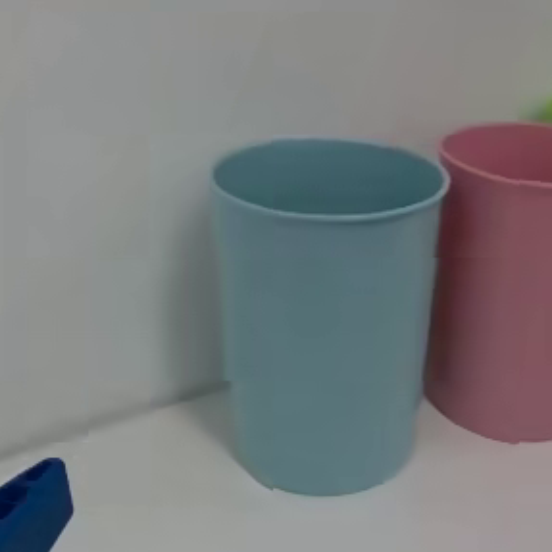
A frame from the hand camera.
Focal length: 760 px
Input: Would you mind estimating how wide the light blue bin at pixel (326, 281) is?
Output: ~14.2 cm
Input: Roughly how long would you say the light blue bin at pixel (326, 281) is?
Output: ~26.5 cm
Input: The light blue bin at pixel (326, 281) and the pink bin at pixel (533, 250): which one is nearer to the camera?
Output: The light blue bin
